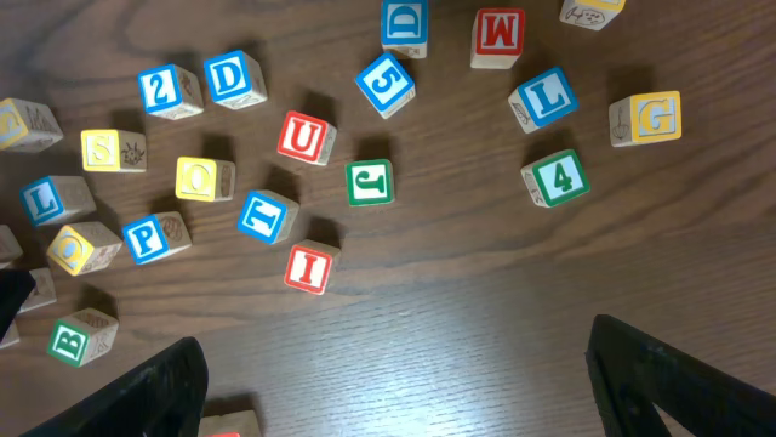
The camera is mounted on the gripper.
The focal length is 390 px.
**Question:** To retreat from the yellow-faced cube at [114, 152], should a gripper at the image's centre head right or left in the picture? Answer in JSON.
**Answer:** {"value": "right"}

**Question:** Moving the yellow-faced cube at [114, 152] which way, right or left, would make it more off-centre in the picture? Answer in JSON.
**Answer:** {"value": "left"}

**Question:** When handing tools across in bottom-to-top image order, which of the yellow-faced cube at [114, 152] or the light-wood cube at [85, 329] passes over last? Answer in JSON.
**Answer:** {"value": "the yellow-faced cube"}

